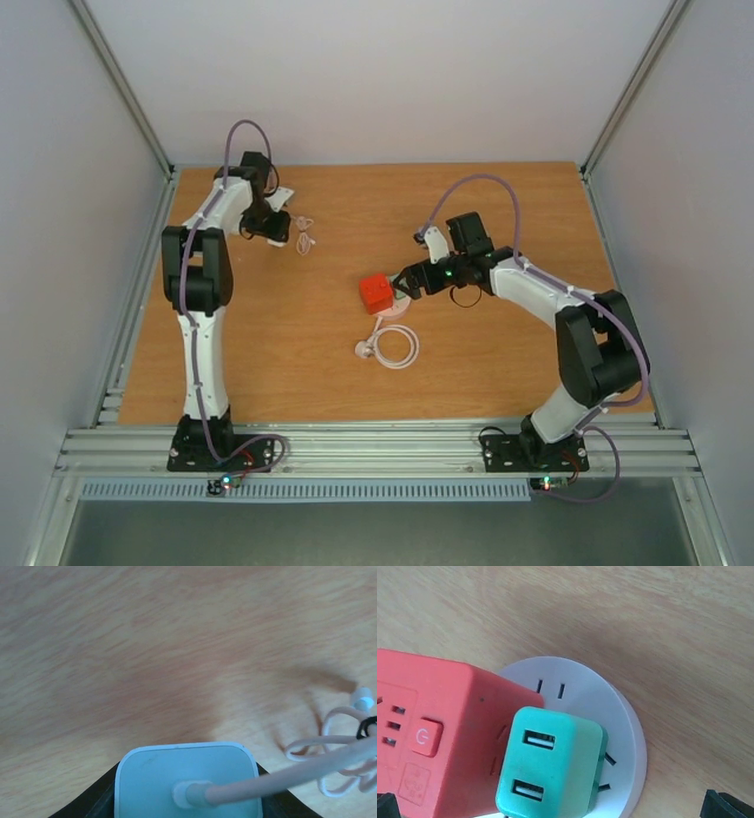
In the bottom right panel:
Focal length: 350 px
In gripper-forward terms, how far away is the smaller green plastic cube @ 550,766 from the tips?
2.3cm

